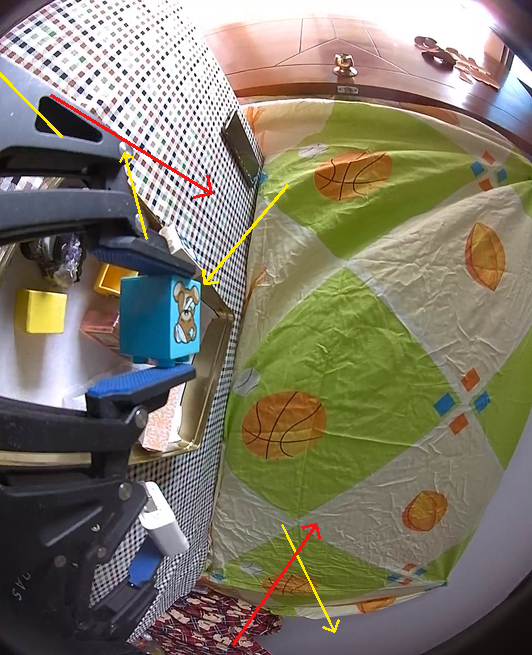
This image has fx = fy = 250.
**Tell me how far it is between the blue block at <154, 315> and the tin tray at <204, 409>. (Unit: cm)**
about 24.3 centimeters

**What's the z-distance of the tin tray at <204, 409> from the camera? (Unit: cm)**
about 31.5 centimeters

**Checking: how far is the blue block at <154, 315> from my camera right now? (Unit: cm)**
about 10.6 centimeters

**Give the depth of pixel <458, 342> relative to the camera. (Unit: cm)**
about 34.4 centimeters

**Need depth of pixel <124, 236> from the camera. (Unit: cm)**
about 7.3 centimeters

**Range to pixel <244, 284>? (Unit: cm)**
about 50.8 centimeters

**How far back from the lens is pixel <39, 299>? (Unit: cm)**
about 10.5 centimeters

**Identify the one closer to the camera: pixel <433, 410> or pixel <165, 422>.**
pixel <165, 422>

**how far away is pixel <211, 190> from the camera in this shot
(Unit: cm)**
about 33.2 centimeters

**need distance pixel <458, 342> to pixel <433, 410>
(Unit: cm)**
about 13.4 centimeters

